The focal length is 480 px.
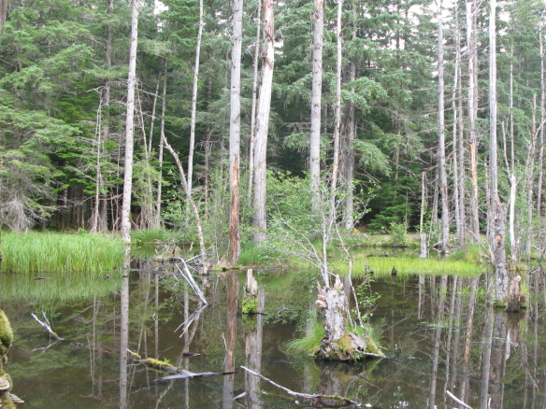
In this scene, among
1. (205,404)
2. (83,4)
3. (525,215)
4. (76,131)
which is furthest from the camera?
(83,4)

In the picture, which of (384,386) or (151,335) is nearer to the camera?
(384,386)

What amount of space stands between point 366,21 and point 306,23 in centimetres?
296

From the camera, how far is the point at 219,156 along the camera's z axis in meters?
27.4

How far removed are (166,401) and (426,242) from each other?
19.0 meters

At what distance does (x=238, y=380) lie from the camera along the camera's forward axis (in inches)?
207

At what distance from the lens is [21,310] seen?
27.5ft

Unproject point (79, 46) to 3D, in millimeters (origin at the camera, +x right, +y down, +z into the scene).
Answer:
(-8118, -6674, 21007)

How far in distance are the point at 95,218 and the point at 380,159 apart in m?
13.3

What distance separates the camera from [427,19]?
94.7 ft

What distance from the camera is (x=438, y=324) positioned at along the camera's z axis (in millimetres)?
8214

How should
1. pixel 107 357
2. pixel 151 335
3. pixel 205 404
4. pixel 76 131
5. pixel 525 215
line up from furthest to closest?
pixel 76 131
pixel 525 215
pixel 151 335
pixel 107 357
pixel 205 404

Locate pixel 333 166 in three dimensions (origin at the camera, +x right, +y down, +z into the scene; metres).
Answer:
(1.87, -1.17, 14.94)

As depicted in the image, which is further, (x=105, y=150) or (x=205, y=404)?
(x=105, y=150)

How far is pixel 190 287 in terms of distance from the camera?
12.0 metres

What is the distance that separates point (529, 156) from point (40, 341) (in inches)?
505

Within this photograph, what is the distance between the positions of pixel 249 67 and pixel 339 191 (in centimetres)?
2343

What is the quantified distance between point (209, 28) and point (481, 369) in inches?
1090

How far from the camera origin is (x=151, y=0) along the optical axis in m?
32.2

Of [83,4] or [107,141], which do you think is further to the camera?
[83,4]

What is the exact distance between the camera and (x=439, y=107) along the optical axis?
20619 millimetres

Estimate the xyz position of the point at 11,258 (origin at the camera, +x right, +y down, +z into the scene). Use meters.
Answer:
(-6.28, 1.30, 11.98)

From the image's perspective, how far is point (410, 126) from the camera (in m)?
26.8
